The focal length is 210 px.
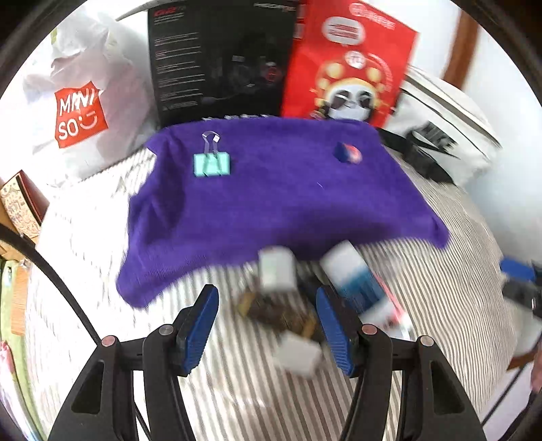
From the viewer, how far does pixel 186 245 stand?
155 mm

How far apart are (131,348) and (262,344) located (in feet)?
0.378

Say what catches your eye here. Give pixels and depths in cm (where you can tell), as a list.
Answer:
- white-and-blue bottle [356,278]: 15.9 cm
- purple cloth [271,204]: 22.8 cm
- white Miniso bag [81,112]
- green binder clip [212,165]: 23.8 cm
- small red-and-blue box [349,153]: 27.7 cm

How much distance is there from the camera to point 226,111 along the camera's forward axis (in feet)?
0.954

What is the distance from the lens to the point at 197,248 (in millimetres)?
156

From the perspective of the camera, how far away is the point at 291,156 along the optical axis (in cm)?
28.0

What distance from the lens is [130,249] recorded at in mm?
155

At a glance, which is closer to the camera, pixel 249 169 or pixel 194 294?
pixel 194 294

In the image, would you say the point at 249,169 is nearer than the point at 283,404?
No

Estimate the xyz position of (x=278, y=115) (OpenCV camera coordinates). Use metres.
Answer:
(0.019, -0.209, 0.321)

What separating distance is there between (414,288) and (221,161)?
0.278 metres

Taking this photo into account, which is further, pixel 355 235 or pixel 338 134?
pixel 338 134

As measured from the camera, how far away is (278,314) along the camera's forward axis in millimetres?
162

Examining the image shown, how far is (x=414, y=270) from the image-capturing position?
20.6 centimetres

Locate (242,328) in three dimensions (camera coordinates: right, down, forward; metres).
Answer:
(-0.021, 0.078, 0.162)

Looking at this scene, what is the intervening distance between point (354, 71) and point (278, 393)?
0.438m

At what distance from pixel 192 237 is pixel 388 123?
446 millimetres

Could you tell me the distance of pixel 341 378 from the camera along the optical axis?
5.55 inches
